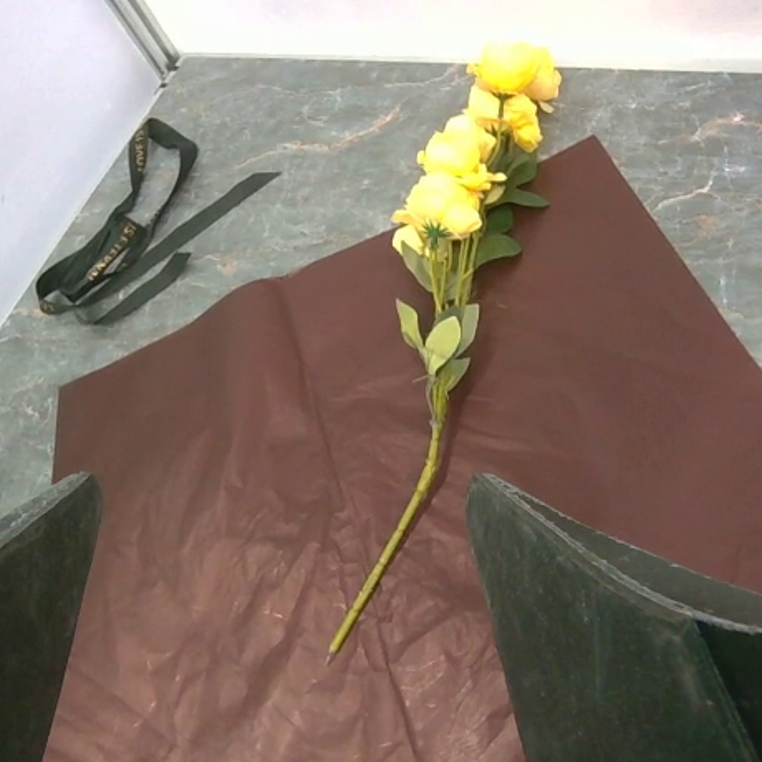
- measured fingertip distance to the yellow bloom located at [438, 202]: 357 mm.
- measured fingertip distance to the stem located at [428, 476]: 299 mm.
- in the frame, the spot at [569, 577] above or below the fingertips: Below.
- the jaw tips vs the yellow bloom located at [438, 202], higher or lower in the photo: Lower.
